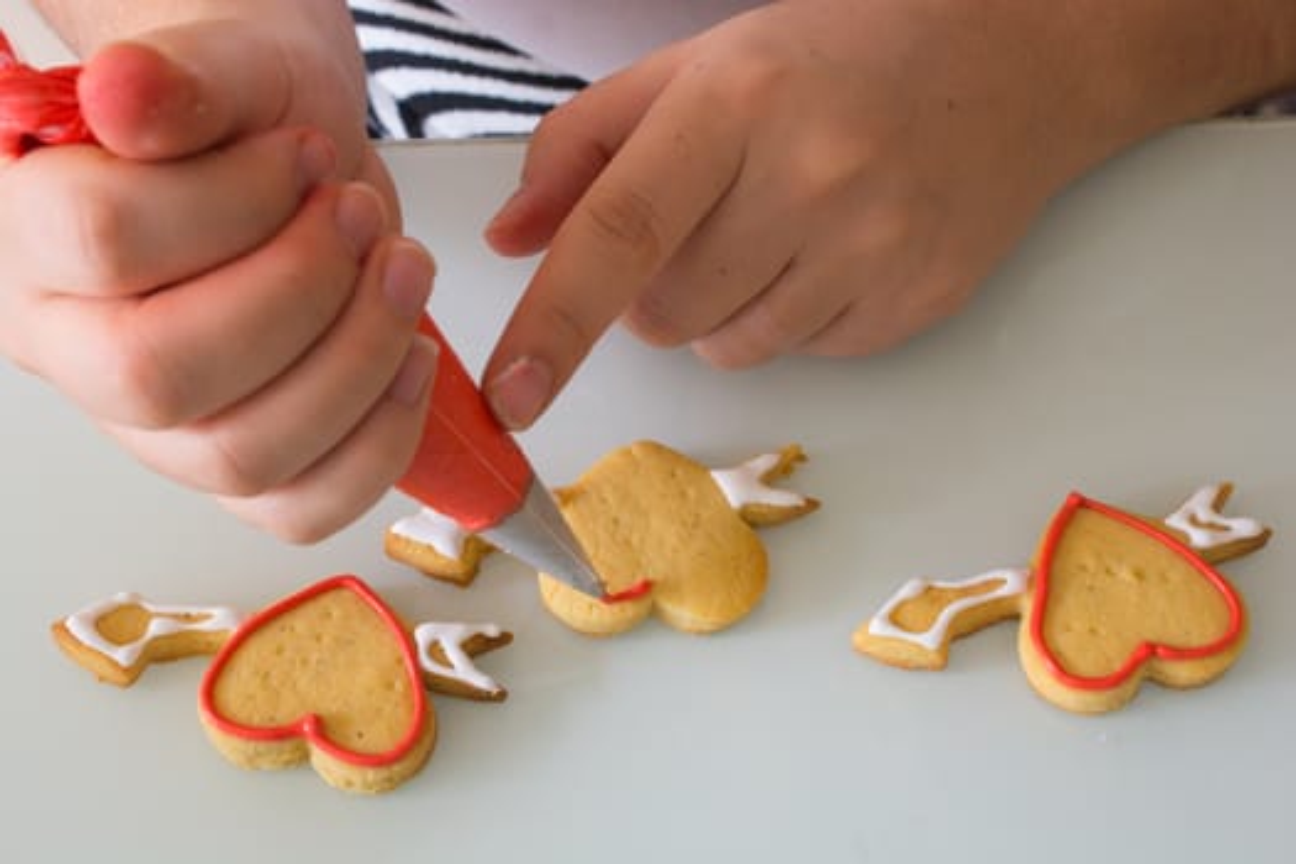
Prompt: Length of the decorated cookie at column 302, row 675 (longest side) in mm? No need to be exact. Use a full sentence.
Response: In real life, the decorated cookie at column 302, row 675 is about 101 mm long.

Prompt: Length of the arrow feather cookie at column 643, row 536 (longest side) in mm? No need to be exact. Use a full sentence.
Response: In real life, the arrow feather cookie at column 643, row 536 is about 100 mm long.

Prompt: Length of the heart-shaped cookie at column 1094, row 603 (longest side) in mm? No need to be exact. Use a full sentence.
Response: In real life, the heart-shaped cookie at column 1094, row 603 is about 97 mm long.

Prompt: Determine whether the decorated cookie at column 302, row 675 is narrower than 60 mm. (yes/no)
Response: Yes.

